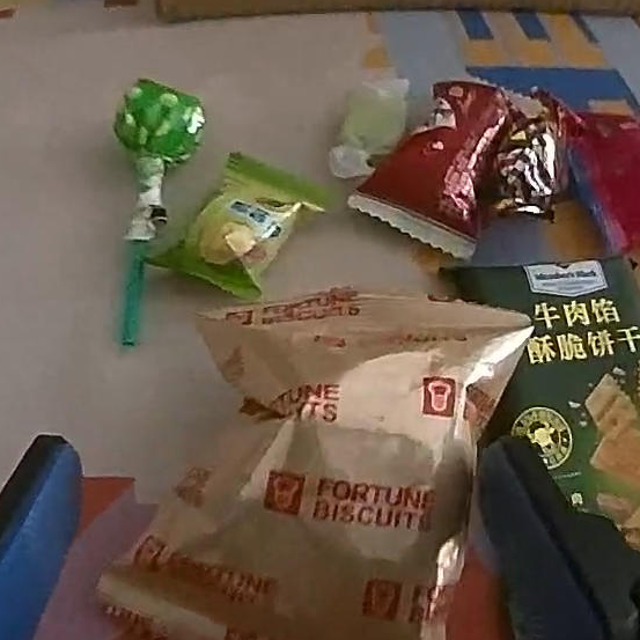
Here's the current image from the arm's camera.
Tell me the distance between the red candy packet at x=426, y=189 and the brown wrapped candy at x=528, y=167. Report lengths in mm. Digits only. 28
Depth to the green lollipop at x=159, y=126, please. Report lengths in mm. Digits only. 181
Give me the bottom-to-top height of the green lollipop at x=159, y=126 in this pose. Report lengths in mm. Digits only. 23
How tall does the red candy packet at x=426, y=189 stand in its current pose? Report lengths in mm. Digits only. 19
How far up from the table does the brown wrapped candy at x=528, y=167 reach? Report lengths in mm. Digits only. 19
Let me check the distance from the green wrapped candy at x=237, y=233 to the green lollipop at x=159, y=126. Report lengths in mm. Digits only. 40
